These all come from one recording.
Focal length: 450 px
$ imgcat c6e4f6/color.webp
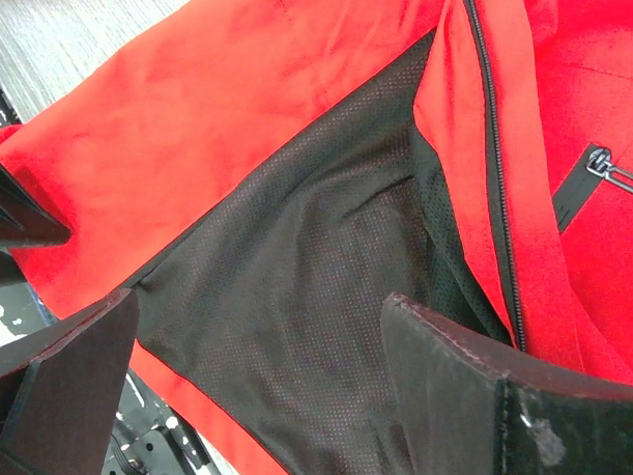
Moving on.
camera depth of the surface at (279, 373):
0.300 meters
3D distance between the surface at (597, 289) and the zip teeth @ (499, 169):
0.106 meters
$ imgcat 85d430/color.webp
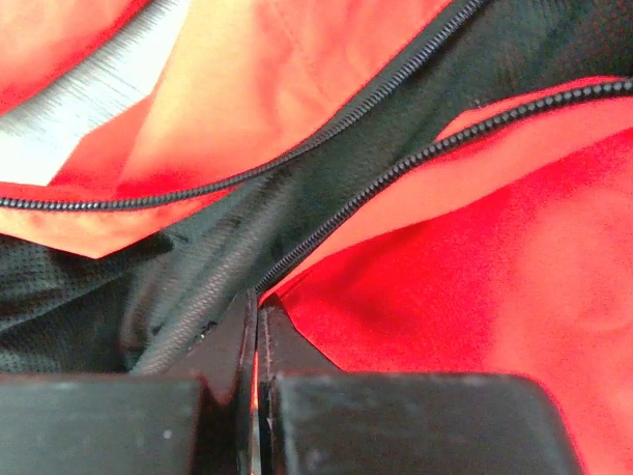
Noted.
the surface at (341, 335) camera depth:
0.193 meters
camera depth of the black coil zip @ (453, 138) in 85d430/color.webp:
0.162 meters
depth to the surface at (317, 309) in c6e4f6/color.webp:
0.298 meters
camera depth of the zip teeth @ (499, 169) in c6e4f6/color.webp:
0.199 meters
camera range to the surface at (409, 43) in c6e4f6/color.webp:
0.286 meters
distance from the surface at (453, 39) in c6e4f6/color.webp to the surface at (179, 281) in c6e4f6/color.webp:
0.220 meters
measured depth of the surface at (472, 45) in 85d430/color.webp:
0.185 meters
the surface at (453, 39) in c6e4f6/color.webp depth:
0.233 meters
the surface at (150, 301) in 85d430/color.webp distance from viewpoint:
0.210 meters
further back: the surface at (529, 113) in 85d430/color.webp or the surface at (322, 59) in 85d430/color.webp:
the surface at (322, 59) in 85d430/color.webp
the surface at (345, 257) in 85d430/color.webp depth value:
0.192 meters
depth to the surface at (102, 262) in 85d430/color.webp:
0.189 meters
